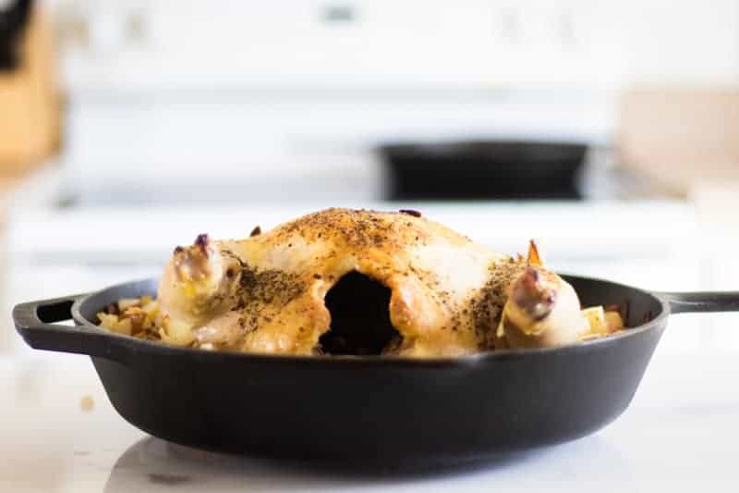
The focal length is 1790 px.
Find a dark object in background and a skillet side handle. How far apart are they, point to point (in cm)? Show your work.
Dark object in background: pixel (484, 170), depth ≈ 222.3 cm
Skillet side handle: pixel (56, 333), depth ≈ 94.3 cm
Offset across the image ≈ 33.9 cm
Depth offset = 222.3 − 94.3 = 128.0 cm
Distance = √(offset across the image² + depth offset²) = √(33.9² + 128.0²) = 132.4 cm
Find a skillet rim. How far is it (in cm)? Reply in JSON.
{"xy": [376, 362], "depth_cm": 87.8}
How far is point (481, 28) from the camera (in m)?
2.409
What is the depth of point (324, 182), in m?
2.448
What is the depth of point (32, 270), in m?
1.923
